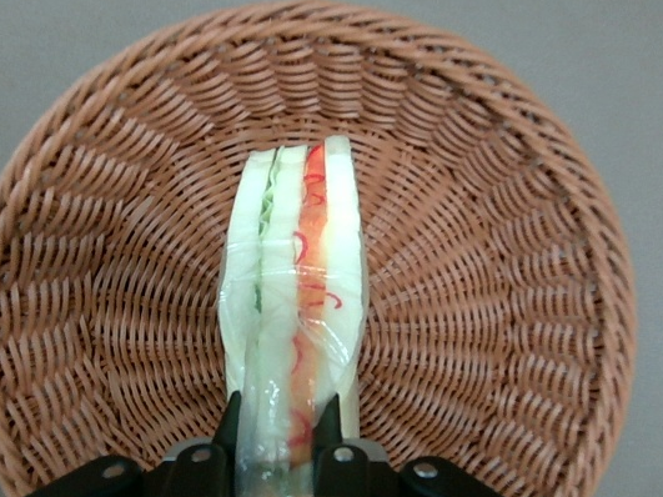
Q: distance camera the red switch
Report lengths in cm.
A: I don't see a red switch.
Q: How far is the basket located at (84, 294) to point (286, 111), in cm?
A: 13.7 centimetres.
